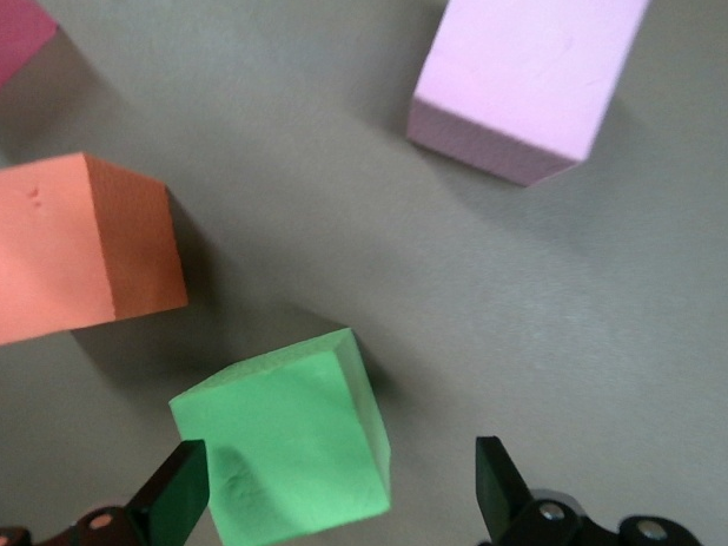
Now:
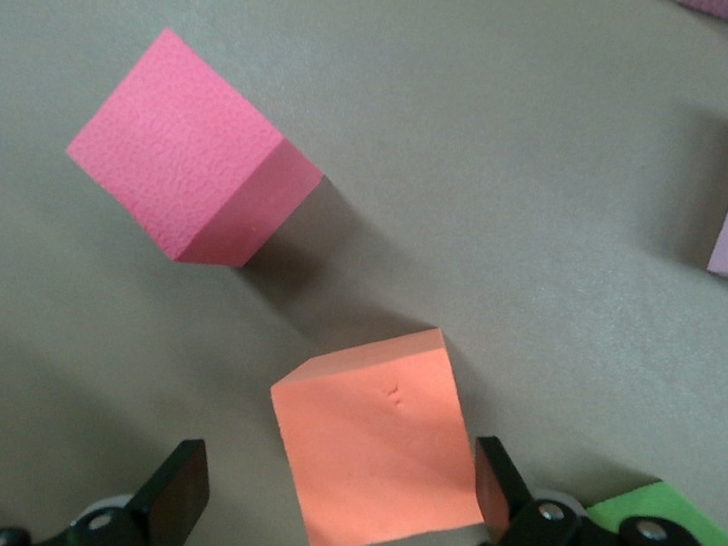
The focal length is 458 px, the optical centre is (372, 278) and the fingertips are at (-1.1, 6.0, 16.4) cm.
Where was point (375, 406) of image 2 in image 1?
[15, 208]
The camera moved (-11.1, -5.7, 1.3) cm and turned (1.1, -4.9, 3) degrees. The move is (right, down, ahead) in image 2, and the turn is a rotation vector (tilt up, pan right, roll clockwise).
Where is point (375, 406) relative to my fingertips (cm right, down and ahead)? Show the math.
Match in image 1: (15, 208)
Lens distortion: small
With the camera's turn undone = (15, 208) rotated by (-1.1, 4.9, -3) degrees = (72, 237)
Disparity in x = 72 - 375 = -303 px
Pixels from centre = 72 - 372 = -300 px
Depth = (focal length * move right - pixels from centre * move ahead) / disparity = (458 * (-11.1) - (-300) * 1.3) / (-303) = (-5083.8 - (-390)) / (-303) = -4693.8 / (-303) = 15.5 cm
Right of the camera = (x - centre x) * depth / focal length = (375 - 372) * 15.5 / 458 = 0.1 cm
Down from the camera = (y - centre y) * depth / focal length = (406 - 278) * 15.5 / 458 = 4.3 cm
Offset = (right, down, depth) - fingertips = (0.1, 4.3, 15.5) - (-1.1, 6.0, 16.4) = (1.2, -1.7, -0.9) cm
Would the fingertips close on that exact spot? maybe
